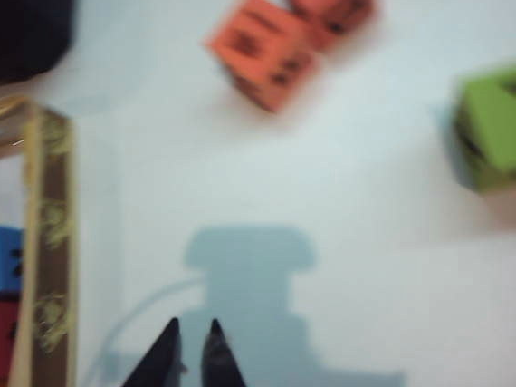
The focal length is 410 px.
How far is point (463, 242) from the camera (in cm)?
24.7
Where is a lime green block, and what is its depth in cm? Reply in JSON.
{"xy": [486, 112], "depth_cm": 21.3}
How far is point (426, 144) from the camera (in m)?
0.27
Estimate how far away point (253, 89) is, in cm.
27.9
